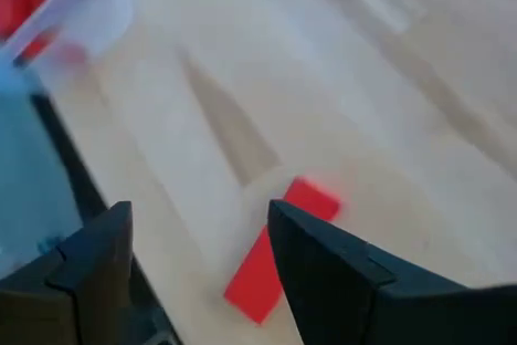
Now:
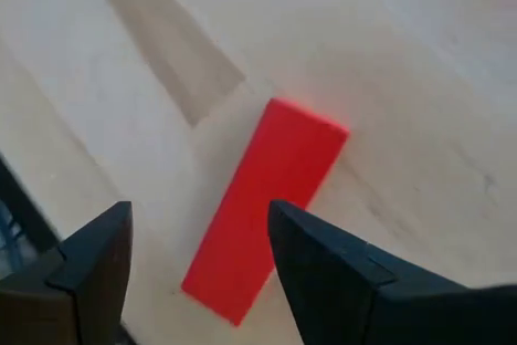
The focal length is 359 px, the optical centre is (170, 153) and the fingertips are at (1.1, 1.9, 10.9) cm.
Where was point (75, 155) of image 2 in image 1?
[156, 194]
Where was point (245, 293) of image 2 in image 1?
[268, 301]
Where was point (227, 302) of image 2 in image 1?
[255, 306]
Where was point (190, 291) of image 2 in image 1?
[229, 298]
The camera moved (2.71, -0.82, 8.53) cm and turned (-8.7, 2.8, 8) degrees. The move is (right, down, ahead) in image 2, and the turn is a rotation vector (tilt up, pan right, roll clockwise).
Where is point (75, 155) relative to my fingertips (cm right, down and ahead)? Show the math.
In image 1: (156, 194)
Lens distortion: small
Corrected for the turn = (156, 194) rotated by (8.7, -2.8, -8) degrees = (141, 142)
Shift in x = 141 - 75 = 66 px
Pixels from centre = 141 - 170 = -29 px
Depth = (focal length · move right - pixels from centre · move ahead) / shift = (359 · 2.71 - (-29) · 8.53) / 66 = (972.89 - (-247.37)) / 66 = 1220.26 / 66 = 18.5 cm
Right of the camera = (x - centre x) · depth / focal length = (75 - 170) · 18.5 / 359 = -4.9 cm
Down from the camera = (y - centre y) · depth / focal length = (155 - 153) · 18.5 / 359 = 0.1 cm
Offset = (right, down, depth) - fingertips = (-4.9, 0.1, 18.5) - (1.1, 1.9, 10.9) = (-6.0, -1.8, 7.6) cm
Between the fingers? no
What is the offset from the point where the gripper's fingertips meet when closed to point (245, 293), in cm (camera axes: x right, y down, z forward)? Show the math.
In image 1: (268, 301)
Lens distortion: small
Corrected for the turn = (268, 301) rotated by (8.7, -2.8, -8) degrees = (260, 227)
Shift in y = 227 - 293 = -66 px
Pixels from centre = 227 - 153 = 74 px
Depth = (focal length · move down - pixels from centre · move ahead) / shift = (359 · (-0.82) - 74 · 8.53) / (-66) = (-294.38 - 631.22) / (-66) = -925.6 / (-66) = 14.0 cm
Right of the camera = (x - centre x) · depth / focal length = (245 - 170) · 14.0 / 359 = 2.9 cm
Down from the camera = (y - centre y) · depth / focal length = (293 - 153) · 14.0 / 359 = 5.5 cm
Offset = (right, down, depth) - fingertips = (2.9, 5.5, 14.0) - (1.1, 1.9, 10.9) = (1.8, 3.6, 3.1) cm
Between the fingers? no
